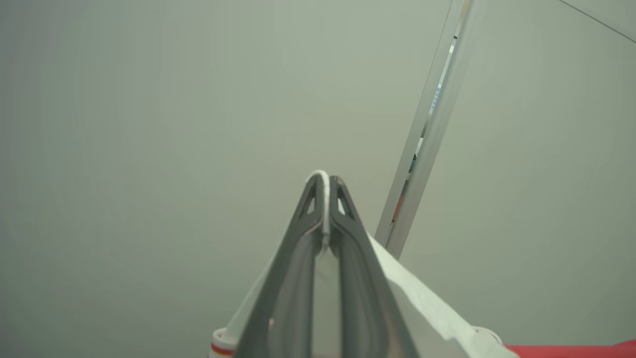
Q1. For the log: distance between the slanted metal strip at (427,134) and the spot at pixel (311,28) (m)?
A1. ~0.334 m

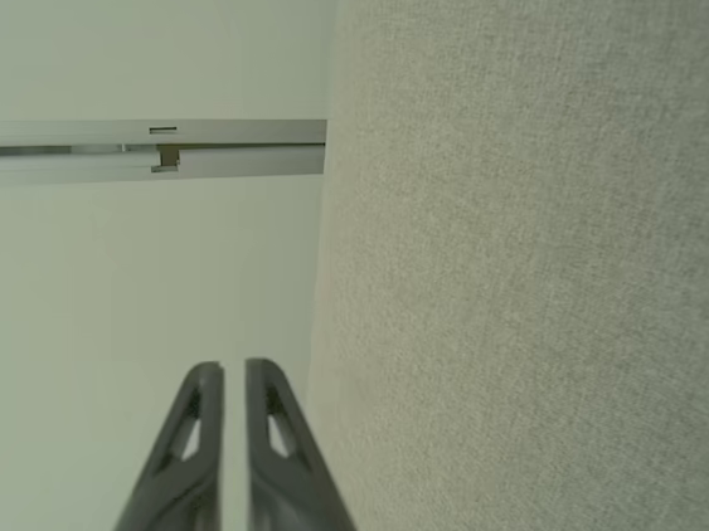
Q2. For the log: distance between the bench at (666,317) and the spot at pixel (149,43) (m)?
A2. ~0.709 m

